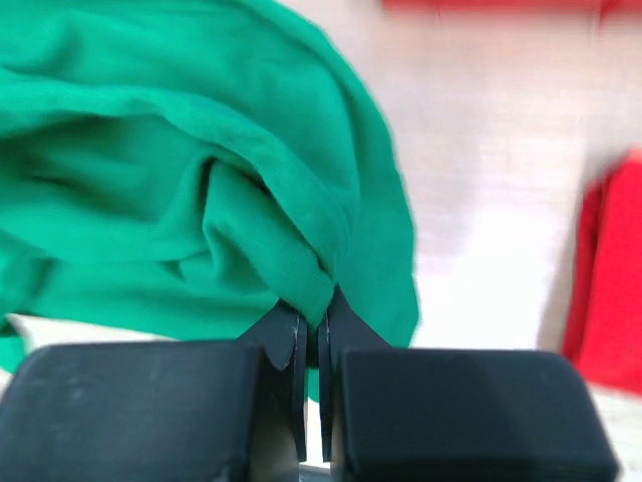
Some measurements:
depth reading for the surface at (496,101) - 37.0 centimetres.
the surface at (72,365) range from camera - 3.4 centimetres.
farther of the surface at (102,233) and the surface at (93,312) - The surface at (93,312).
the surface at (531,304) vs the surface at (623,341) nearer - The surface at (623,341).
